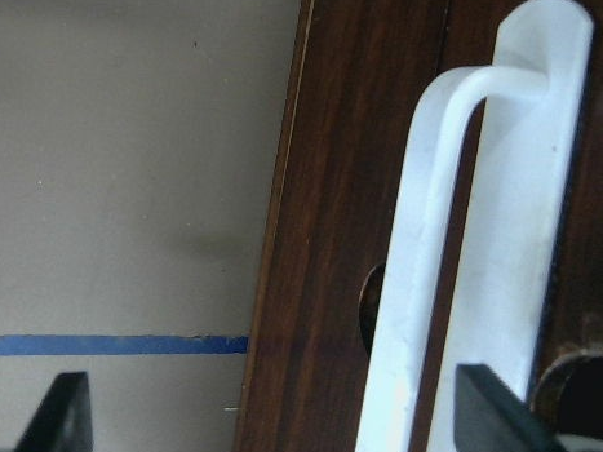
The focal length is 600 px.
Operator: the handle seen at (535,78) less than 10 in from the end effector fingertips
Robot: Yes.
